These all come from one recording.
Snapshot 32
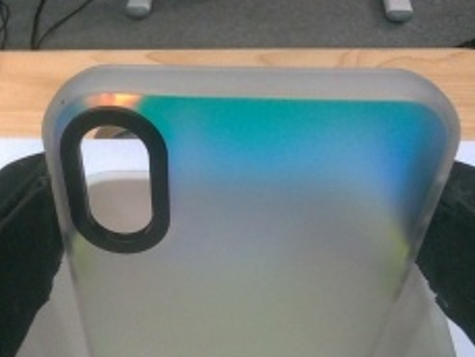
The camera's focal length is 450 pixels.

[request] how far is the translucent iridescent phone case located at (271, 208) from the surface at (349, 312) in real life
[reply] 3.1 cm.
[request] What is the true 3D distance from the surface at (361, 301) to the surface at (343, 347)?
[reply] 1.4 cm.
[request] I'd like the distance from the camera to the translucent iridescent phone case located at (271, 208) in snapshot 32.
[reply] 8.0 cm.
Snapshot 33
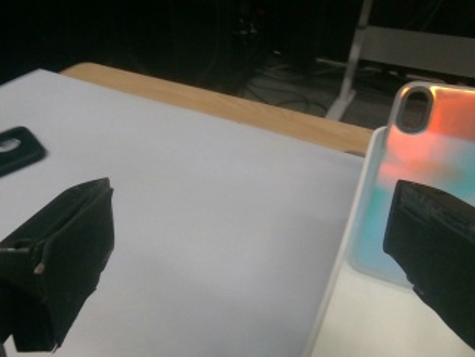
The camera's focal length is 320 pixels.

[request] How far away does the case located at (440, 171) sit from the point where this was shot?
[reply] 23.8 cm.
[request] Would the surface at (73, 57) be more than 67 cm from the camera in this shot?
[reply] Yes.
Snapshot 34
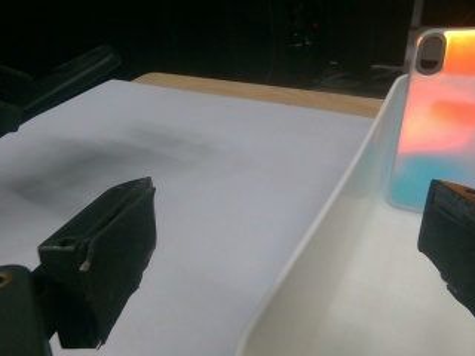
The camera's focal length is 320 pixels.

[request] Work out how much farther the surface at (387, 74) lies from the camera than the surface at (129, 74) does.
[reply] 43.7 cm.
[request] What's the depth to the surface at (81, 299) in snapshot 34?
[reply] 6.5 cm.
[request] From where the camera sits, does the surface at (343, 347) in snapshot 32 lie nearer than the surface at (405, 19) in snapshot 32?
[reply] Yes.
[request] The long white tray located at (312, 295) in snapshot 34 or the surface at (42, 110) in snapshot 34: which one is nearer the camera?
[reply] The long white tray located at (312, 295) in snapshot 34.
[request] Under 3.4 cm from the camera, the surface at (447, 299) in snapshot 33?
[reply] No.
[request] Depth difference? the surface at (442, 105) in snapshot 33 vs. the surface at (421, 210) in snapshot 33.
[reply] 14.2 cm.
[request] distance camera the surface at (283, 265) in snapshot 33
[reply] 26.6 cm.
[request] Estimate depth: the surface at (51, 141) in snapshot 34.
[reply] 48.1 cm.
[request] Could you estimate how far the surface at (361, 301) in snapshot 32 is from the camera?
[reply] 9.4 cm.
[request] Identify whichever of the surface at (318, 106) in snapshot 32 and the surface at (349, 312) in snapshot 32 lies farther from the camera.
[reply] The surface at (349, 312) in snapshot 32.
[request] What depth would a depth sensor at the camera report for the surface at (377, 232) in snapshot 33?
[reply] 25.0 cm.
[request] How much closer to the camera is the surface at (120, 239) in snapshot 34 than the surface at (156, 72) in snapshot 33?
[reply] 152.5 cm.
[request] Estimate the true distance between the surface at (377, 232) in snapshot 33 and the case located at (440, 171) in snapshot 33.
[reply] 6.1 cm.
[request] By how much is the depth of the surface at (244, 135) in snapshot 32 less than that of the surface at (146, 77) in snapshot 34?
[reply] 63.3 cm.
